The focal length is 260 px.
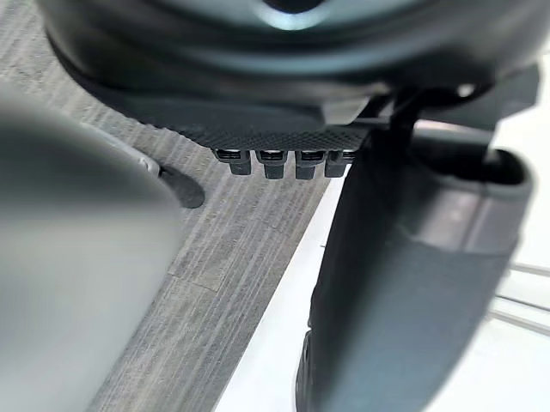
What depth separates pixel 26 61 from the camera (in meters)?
0.47

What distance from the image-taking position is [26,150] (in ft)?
0.36

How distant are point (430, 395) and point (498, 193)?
0.162 feet

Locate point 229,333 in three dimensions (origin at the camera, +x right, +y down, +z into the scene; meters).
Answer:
(-0.160, 0.318, 0.709)

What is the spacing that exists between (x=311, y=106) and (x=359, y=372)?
6.1 cm

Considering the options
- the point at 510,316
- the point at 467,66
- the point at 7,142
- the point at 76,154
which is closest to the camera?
the point at 467,66

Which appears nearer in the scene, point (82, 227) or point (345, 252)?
point (345, 252)

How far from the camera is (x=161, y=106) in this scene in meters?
0.06

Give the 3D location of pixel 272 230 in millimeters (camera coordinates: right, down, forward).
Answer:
(-43, 35, 731)

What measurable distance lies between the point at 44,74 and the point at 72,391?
0.63 m

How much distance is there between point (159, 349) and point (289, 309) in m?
0.33

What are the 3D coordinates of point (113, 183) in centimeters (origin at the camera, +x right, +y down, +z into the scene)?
(-9.6, -1.9, 14.1)

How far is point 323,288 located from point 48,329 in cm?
11.9

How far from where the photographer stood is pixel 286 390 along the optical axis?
1.773 ft

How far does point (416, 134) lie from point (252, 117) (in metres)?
0.04

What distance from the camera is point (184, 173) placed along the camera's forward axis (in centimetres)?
61.5

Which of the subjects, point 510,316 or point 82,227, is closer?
point 82,227

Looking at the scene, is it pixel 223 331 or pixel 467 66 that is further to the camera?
pixel 223 331

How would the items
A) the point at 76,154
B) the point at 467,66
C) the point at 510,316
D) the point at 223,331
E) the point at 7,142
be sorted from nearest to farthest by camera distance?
1. the point at 467,66
2. the point at 7,142
3. the point at 76,154
4. the point at 510,316
5. the point at 223,331

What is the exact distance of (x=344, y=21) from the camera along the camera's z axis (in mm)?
40

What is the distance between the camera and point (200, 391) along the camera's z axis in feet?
2.27

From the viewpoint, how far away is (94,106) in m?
0.53

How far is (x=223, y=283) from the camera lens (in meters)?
0.69
